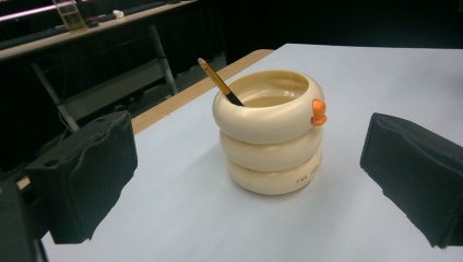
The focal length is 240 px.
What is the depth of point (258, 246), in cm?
19.8
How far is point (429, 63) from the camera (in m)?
0.41
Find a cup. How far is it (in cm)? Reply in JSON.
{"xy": [271, 135], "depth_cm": 19.1}
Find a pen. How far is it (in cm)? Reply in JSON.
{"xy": [224, 88], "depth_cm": 21.5}
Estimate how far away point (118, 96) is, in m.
1.70
